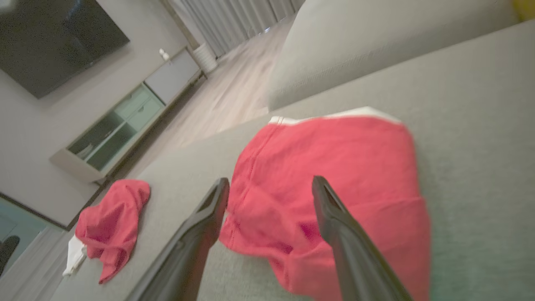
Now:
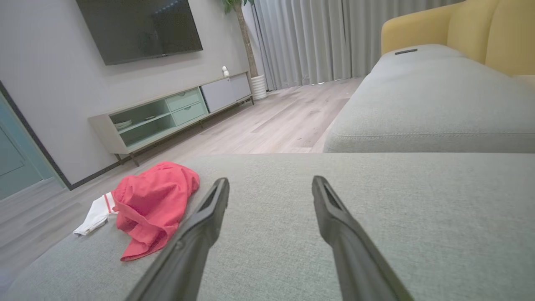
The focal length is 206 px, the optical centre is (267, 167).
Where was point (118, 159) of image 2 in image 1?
[98, 186]
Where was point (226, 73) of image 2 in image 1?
[166, 56]
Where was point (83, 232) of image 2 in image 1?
[70, 271]
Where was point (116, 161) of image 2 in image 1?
[97, 188]
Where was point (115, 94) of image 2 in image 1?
[62, 124]
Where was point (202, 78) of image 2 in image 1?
[142, 72]
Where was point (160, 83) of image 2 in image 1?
[103, 94]
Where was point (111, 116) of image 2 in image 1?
[69, 148]
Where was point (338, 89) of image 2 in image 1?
[285, 30]
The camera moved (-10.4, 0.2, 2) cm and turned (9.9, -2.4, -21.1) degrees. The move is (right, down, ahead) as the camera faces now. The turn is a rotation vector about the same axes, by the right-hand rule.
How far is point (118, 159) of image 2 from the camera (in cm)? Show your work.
In image 1: (98, 186)
Lens distortion: small
Corrected for the turn = (98, 186) rotated by (-9.9, 2.4, 21.1) degrees = (109, 161)
Disparity in x = 109 - 118 = -9 px, too small to triangulate
Depth by eye ~ 201.2 cm
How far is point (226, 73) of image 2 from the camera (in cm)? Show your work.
In image 1: (166, 56)
Lens distortion: small
Corrected for the turn = (166, 56) rotated by (-9.9, 2.4, 21.1) degrees = (220, 75)
Disparity in x = 220 - 226 = -6 px, too small to triangulate
Depth by eye ~ 307.3 cm
